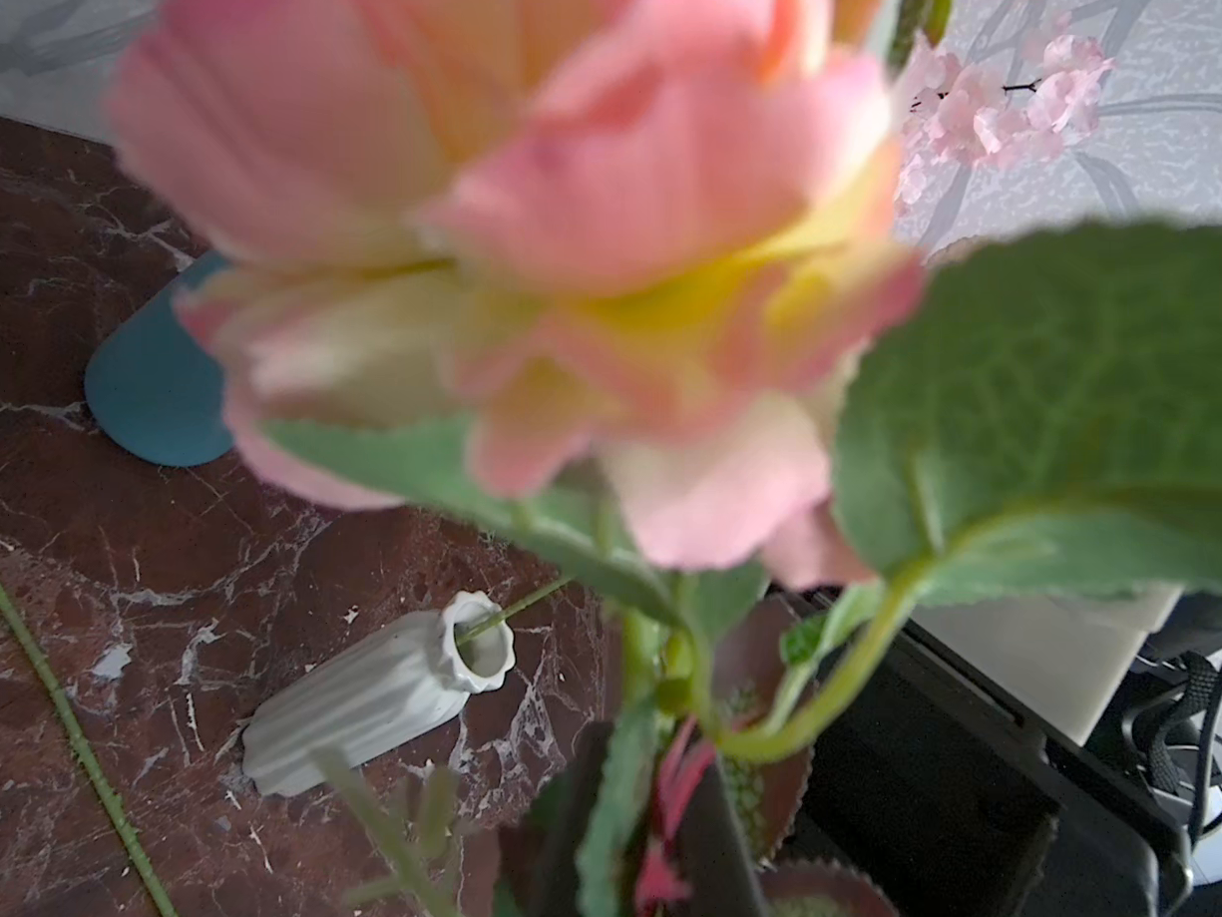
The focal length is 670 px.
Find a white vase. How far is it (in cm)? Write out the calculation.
Position in the image: (376, 695)
Edges: (348, 649), (402, 743)
Span in pixels = √((402 - 348)² + (743 - 649)²) = 108 px
Physical span ≈ 5.8 cm
Depth = focal length × physical span / span in pixels = 670 × 5.8 / 108 = 36.0 cm
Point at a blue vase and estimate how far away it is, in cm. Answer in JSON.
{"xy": [157, 384], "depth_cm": 41.2}
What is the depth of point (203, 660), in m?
0.42
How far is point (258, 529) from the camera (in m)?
0.49
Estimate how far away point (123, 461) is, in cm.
43.7
